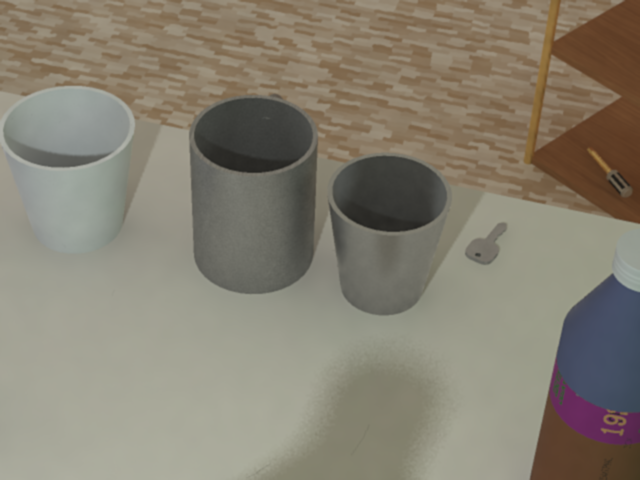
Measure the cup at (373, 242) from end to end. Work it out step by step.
Real size ≈ 9.9 cm
Opposite edges: (353, 305), (402, 154)
Size in pixels = √((402 - 353)² + (305 - 154)²) = 159 px
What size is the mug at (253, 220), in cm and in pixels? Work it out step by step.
Real size ≈ 12.5 cm
Opposite edges: (253, 95), (253, 293)
Size in pixels = 293 - 95 = 198 px
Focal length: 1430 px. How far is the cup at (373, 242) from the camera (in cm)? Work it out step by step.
Depth = focal length × real size / size in pixels = 1430 × 9.9 / 159 = 89.0 cm
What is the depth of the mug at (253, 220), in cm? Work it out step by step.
Depth = focal length × real size / size in pixels = 1430 × 12.5 / 198 = 90.3 cm
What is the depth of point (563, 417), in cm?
72.2
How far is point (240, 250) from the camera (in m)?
0.886
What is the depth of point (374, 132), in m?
2.180
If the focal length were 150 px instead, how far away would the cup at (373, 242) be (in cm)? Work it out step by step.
Depth = focal length × real size / size in pixels = 150 × 9.9 / 159 = 9.3 cm
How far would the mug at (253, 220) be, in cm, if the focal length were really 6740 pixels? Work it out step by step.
Depth = focal length × real size / size in pixels = 6740 × 12.5 / 198 = 425.5 cm
